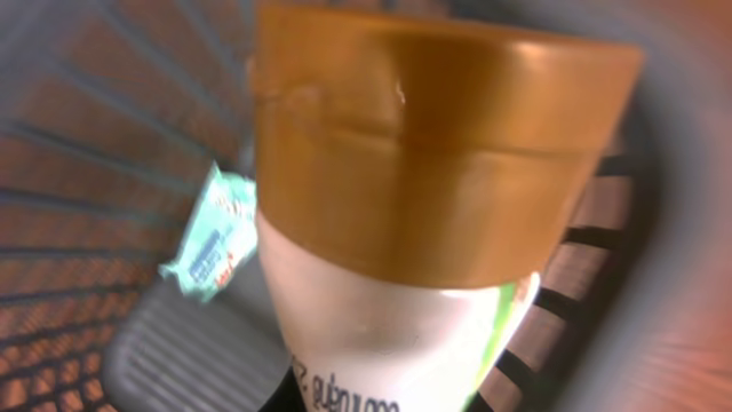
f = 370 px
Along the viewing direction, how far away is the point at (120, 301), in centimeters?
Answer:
34.7 centimeters.
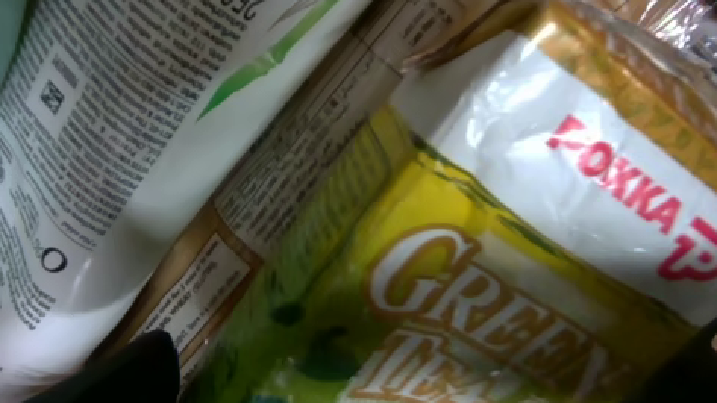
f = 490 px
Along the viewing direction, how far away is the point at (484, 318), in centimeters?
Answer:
6.6 centimeters.
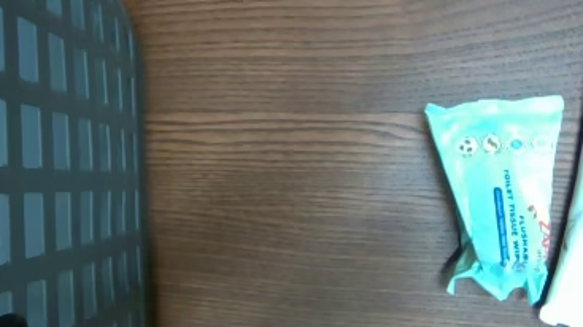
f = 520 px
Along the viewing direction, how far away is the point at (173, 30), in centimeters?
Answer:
38.0 centimeters.
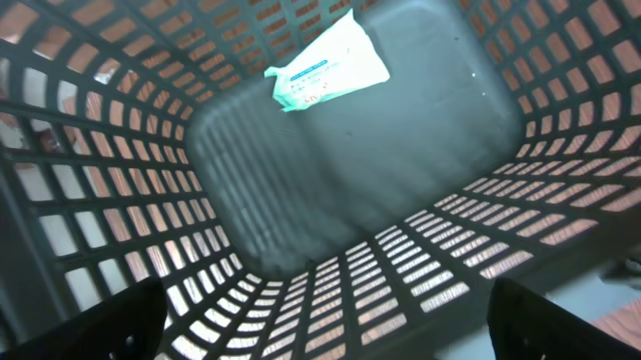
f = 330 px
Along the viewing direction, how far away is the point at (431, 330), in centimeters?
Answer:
15.4 centimeters.
